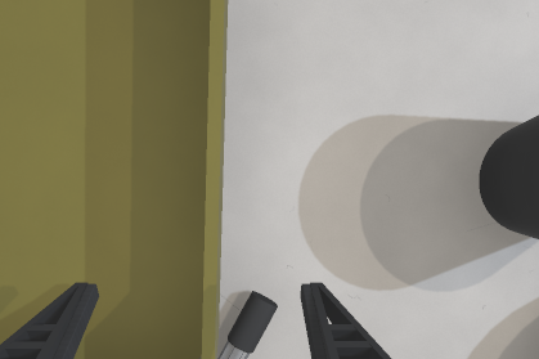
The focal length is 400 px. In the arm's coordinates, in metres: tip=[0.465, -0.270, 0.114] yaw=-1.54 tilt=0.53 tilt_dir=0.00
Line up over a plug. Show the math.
Plug: pixel (246, 333)
Going straight down, the gripper lands at: (207, 267)
Offset right in the image ≈ 0.016 m
Offset up in the image ≈ -0.040 m
Image right, in the arm's axes = (cos(yaw), sin(yaw)) = (cos(-1.54), sin(-1.54)) = (0.031, -1.000)
Image up, in the arm's axes = (-sin(yaw), cos(yaw)) = (1.000, 0.031)
Move = offset right × image right + offset up × image up = 0.016 × (0.031, -1.000) + (-0.040) × (1.000, 0.031) = (-0.040, -0.017) m
Goal = tip + move = (0.465, -0.270) + (-0.040, -0.017) = (0.425, -0.287) m
Distance to move = √((-0.040)² + (-0.017)²) = 0.043 m
Lined up already (within 0.02 m)? 0.043 ≥ 0.02, so no
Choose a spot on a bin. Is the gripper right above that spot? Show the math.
Bin: pixel (73, 192)
Going straight down, the gripper lands at: (207, 267)
Offset right in the image ≈ -0.066 m
Offset up in the image ≈ 0.027 m
Image right, in the arm's axes = (cos(yaw), sin(yaw)) = (cos(-1.54), sin(-1.54)) = (0.031, -1.000)
Image up, in the arm's axes = (-sin(yaw), cos(yaw)) = (1.000, 0.031)
Move = offset right × image right + offset up × image up = -0.066 × (0.031, -1.000) + 0.027 × (1.000, 0.031) = (0.025, 0.067) m
Goal = tip + move = (0.465, -0.270) + (0.025, 0.067) = (0.490, -0.203) m
Distance to move = √(0.025² + 0.067²) = 0.072 m
Lined up (within 0.02 m)? 0.072 ≥ 0.02, so no
